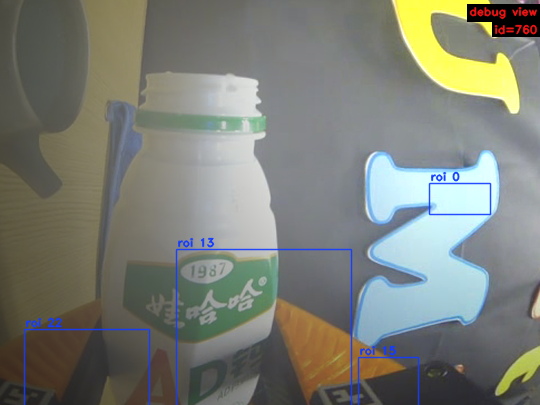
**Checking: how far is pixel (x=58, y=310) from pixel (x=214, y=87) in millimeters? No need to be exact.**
Approximately 277 mm.

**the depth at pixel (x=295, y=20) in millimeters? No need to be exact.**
Approximately 508 mm.

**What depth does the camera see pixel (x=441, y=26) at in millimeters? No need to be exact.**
Approximately 532 mm.

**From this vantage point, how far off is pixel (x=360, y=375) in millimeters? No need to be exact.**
Approximately 93 mm.

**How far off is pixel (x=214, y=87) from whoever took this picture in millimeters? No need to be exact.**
Approximately 87 mm.

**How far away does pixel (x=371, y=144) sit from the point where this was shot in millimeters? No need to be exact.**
Approximately 526 mm.

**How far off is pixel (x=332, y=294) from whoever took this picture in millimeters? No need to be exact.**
Approximately 535 mm.

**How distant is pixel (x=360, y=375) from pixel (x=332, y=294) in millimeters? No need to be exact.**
Approximately 461 mm.

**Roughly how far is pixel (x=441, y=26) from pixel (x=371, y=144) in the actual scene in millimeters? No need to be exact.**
Approximately 308 mm.

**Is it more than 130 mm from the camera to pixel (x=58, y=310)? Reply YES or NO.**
YES.

